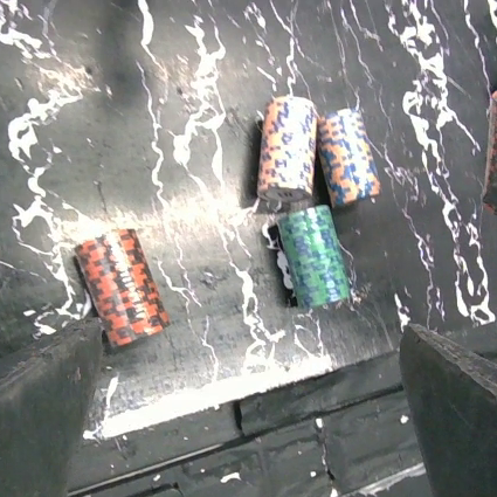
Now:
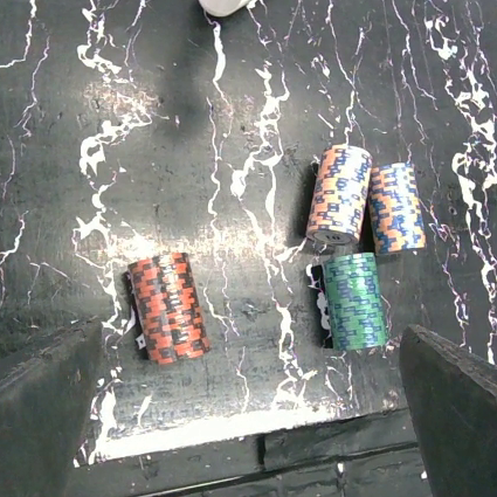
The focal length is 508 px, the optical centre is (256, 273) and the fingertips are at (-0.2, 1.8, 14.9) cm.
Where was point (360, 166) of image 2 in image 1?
[305, 118]
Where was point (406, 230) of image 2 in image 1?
[359, 179]
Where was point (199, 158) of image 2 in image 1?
[137, 128]
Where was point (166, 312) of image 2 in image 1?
[118, 291]
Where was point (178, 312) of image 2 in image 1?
[130, 290]
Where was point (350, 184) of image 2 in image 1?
[296, 137]
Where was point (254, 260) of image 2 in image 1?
[207, 227]
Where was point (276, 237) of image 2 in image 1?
[228, 201]
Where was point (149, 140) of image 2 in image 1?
[81, 116]
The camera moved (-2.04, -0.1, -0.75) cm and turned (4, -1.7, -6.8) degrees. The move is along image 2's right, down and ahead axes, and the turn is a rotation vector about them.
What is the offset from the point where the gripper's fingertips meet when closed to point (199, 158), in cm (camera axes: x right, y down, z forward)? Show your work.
Match in image 1: (137, 128)
Lens distortion: small
Corrected for the turn = (137, 128) rotated by (-4, 1.7, 6.8) degrees = (170, 155)
Parallax in x = 170 - 199 = -29 px
Pixels from centre = 170 - 256 = -86 px
Depth = (focal length · move right - pixels from centre · move ahead) / parallax = (508 · (-2.04) - (-86) · (-0.75)) / (-29) = (-1036.32 - 64.5) / (-29) = -1100.82 / (-29) = 38.0 cm
Right of the camera = (x - centre x) · depth / focal length = (199 - 256) · 38.0 / 508 = -4.3 cm
Down from the camera = (y - centre y) · depth / focal length = (158 - 273) · 38.0 / 508 = -8.6 cm
Offset = (right, down, depth) - fingertips = (-4.3, -8.6, 38.0) - (-0.2, 1.8, 14.9) = (-4.1, -10.4, 23.1) cm
Is that point where the fingertips would close? no
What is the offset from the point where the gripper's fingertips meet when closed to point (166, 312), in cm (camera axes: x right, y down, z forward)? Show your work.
Match in image 1: (118, 291)
Lens distortion: small
Corrected for the turn = (118, 291) rotated by (-4, 1.7, 6.8) degrees = (130, 311)
Parallax in x = 130 - 166 = -36 px
Pixels from centre = 130 - 256 = -126 px
Depth = (focal length · move right - pixels from centre · move ahead) / parallax = (508 · (-2.04) - (-126) · (-0.75)) / (-36) = (-1036.32 - 94.5) / (-36) = -1130.82 / (-36) = 31.4 cm
Right of the camera = (x - centre x) · depth / focal length = (166 - 256) · 31.4 / 508 = -5.6 cm
Down from the camera = (y - centre y) · depth / focal length = (312 - 273) · 31.4 / 508 = 2.4 cm
Offset = (right, down, depth) - fingertips = (-5.6, 2.4, 31.4) - (-0.2, 1.8, 14.9) = (-5.4, 0.6, 16.5) cm
Is that point where the fingertips would close? no
